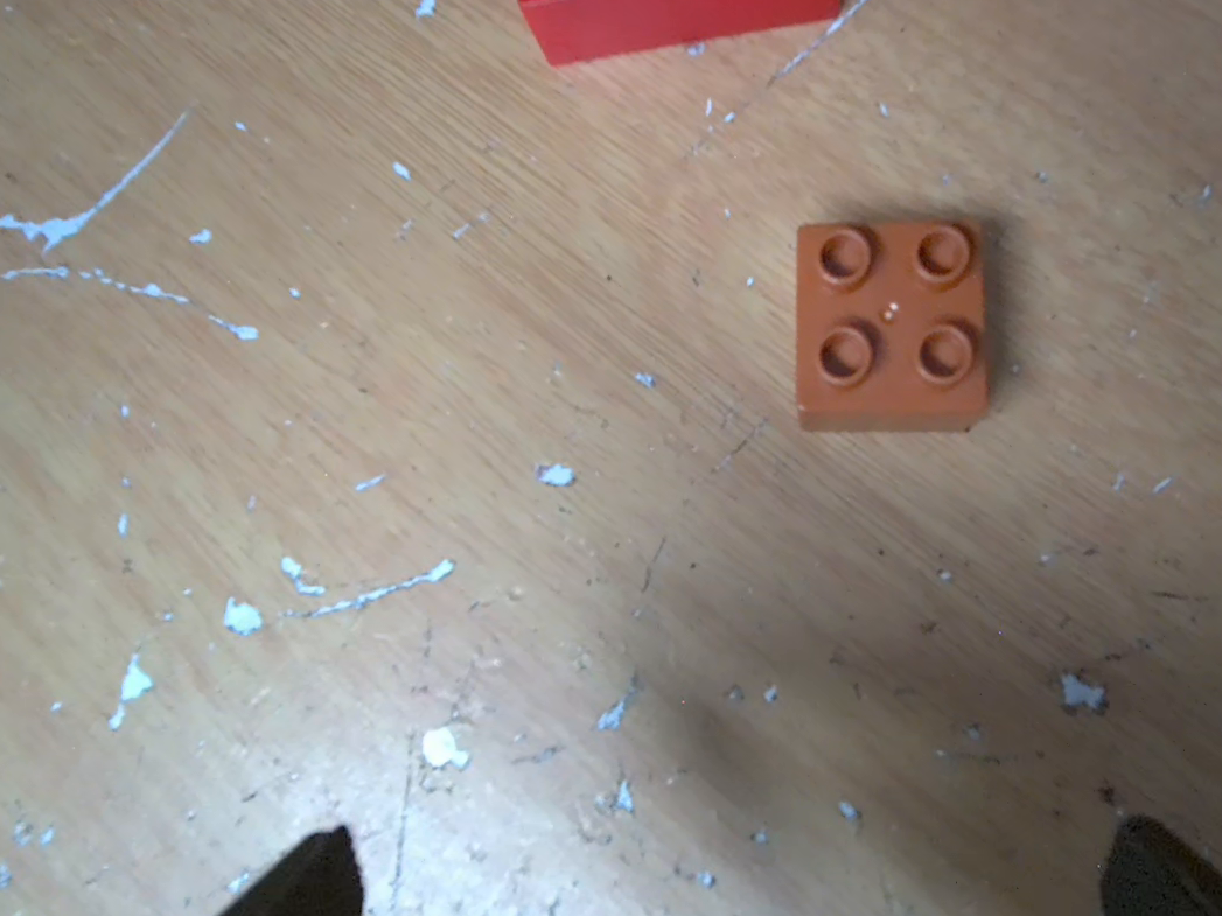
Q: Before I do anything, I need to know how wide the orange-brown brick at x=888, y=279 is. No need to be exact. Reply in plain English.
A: Approximately 3 cm.
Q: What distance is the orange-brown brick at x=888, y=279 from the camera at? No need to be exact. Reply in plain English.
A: It's roughly 13 cm from the lens.
